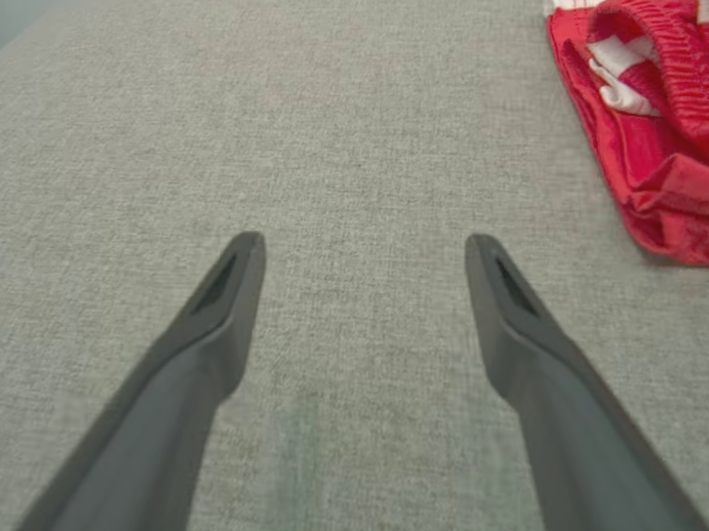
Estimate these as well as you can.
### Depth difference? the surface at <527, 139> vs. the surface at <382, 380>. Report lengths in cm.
4.5 cm

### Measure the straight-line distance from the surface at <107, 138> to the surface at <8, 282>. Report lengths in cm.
7.5 cm

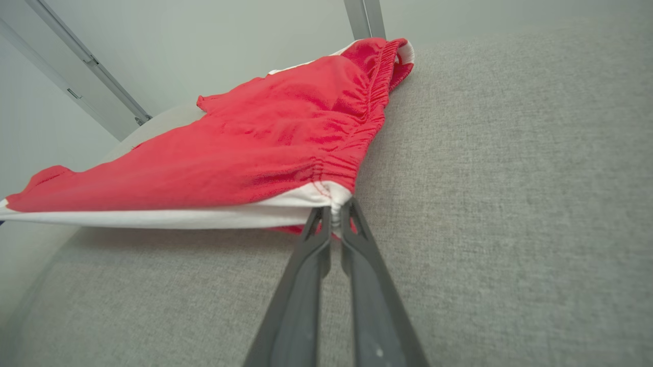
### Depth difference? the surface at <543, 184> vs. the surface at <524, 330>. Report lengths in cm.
2.9 cm

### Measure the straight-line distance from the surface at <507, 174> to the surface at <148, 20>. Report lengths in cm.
96.9 cm

